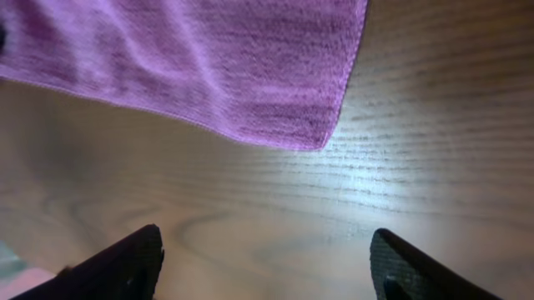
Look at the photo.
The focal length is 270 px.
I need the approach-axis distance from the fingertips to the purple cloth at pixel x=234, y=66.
About 2.7 in.
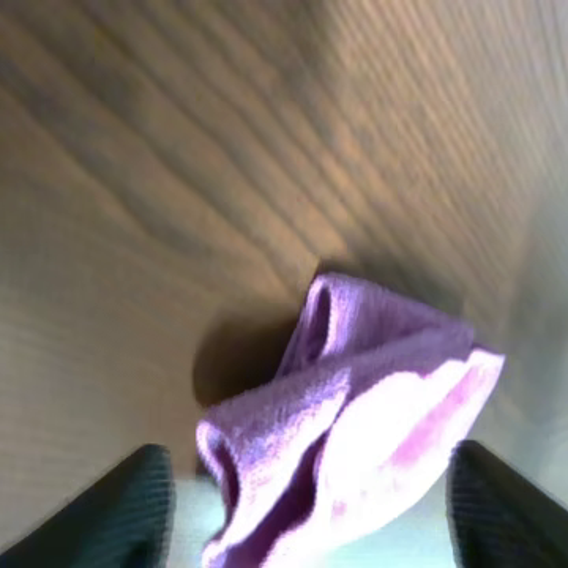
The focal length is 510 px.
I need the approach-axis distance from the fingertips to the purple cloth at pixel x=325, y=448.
About 3.1 in.
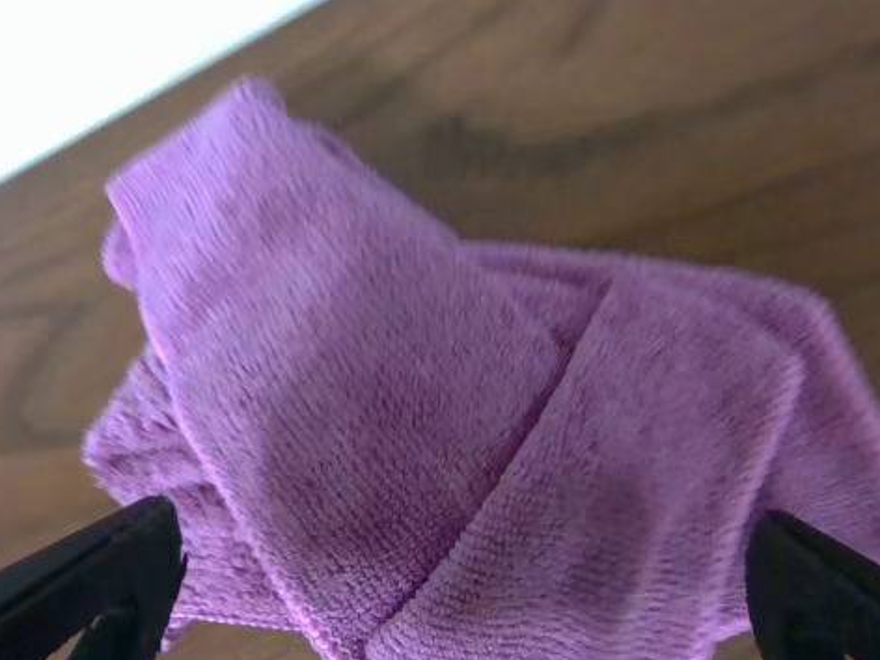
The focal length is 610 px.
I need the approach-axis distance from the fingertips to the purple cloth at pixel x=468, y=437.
About 1.2 in.
